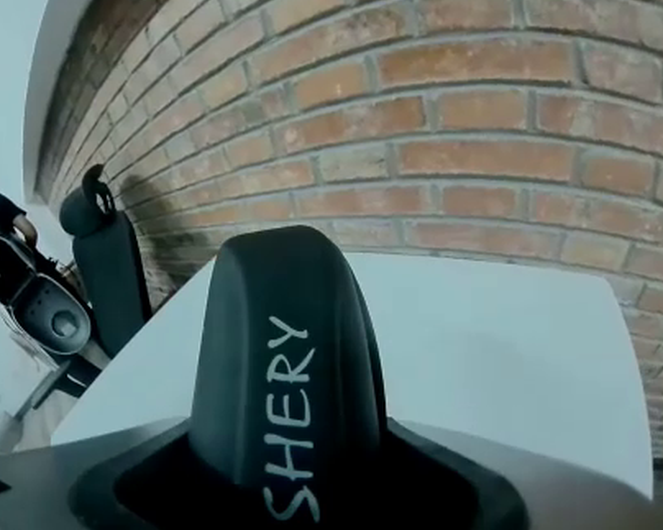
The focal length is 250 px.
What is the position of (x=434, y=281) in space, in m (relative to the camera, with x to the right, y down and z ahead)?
(0.156, 0.023, 0.372)

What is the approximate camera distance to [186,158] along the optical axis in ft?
1.60

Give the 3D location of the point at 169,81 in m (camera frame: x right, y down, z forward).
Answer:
(-0.297, -0.376, 0.375)

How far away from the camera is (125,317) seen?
0.56m

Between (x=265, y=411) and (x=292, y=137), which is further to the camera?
(x=292, y=137)

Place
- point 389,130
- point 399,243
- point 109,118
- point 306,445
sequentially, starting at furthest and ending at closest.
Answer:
point 109,118 → point 399,243 → point 389,130 → point 306,445

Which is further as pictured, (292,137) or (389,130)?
(292,137)

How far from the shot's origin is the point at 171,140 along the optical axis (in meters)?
0.47

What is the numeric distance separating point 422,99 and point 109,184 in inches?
39.59

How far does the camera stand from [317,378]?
83mm

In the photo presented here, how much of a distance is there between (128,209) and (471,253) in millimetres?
1037

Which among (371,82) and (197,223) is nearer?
(371,82)

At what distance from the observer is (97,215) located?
483mm

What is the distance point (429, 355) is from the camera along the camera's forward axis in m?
0.27

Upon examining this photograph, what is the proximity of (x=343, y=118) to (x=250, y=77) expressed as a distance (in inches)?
6.52

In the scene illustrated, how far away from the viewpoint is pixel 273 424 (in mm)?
72

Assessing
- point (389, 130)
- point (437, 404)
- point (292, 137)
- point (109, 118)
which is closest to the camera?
point (437, 404)

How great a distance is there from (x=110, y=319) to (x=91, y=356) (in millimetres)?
806

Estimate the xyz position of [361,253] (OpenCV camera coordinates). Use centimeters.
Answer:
(5.7, -2.2, 46.9)

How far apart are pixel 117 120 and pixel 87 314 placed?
3.451 feet

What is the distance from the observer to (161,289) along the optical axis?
1084 millimetres

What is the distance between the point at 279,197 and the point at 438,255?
0.30m

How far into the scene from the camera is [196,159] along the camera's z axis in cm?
48.1
